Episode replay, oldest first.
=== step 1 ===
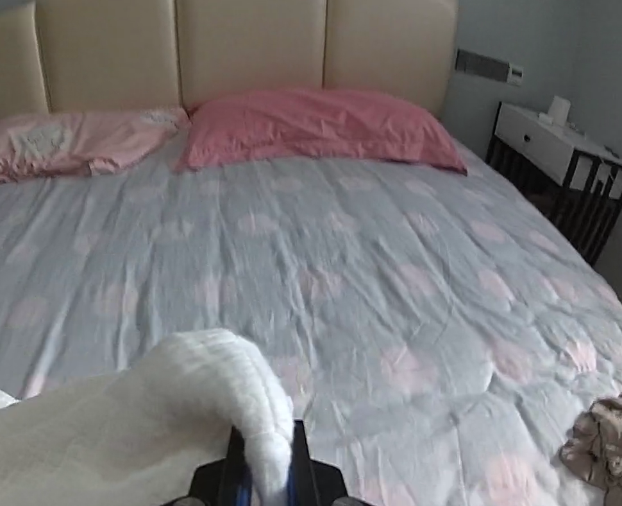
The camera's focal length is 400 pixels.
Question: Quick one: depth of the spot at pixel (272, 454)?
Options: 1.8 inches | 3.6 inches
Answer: 3.6 inches

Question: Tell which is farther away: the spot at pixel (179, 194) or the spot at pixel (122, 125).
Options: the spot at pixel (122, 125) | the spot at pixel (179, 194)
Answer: the spot at pixel (122, 125)

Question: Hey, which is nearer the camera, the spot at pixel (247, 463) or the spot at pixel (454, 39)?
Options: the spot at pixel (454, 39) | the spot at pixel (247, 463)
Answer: the spot at pixel (247, 463)

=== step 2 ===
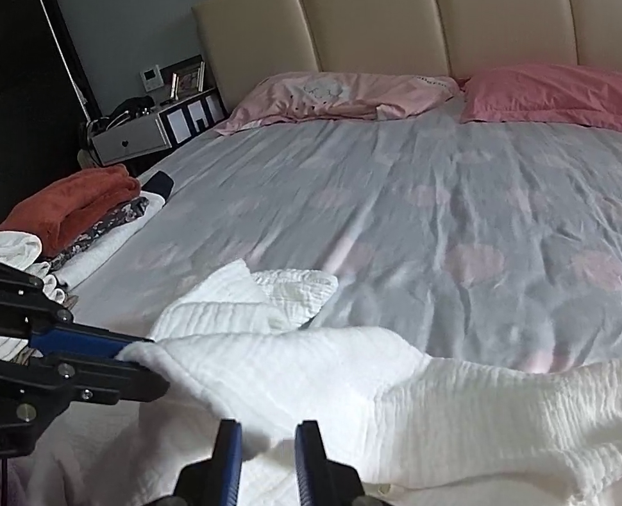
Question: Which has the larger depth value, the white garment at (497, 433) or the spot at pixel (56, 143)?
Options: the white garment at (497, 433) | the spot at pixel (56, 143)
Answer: the spot at pixel (56, 143)

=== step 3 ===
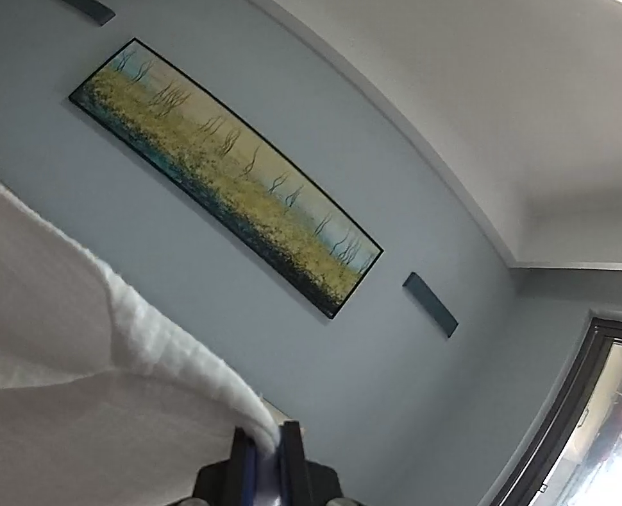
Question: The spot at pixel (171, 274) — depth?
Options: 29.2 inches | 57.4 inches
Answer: 57.4 inches

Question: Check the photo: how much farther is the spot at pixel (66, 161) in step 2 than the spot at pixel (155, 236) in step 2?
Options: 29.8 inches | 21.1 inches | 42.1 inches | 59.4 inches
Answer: 42.1 inches

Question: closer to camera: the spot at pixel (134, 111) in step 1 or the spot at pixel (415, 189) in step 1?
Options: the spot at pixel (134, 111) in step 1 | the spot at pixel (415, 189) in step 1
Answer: the spot at pixel (415, 189) in step 1

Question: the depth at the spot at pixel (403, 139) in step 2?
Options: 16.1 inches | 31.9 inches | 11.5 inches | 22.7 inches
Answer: 31.9 inches

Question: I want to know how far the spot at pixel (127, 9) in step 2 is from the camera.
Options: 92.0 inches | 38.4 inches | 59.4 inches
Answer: 59.4 inches

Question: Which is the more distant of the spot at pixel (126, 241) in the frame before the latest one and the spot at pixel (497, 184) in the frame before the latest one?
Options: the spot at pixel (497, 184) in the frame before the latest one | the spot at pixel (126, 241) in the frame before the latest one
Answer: the spot at pixel (126, 241) in the frame before the latest one

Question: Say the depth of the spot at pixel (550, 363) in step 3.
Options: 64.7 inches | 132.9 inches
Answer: 64.7 inches

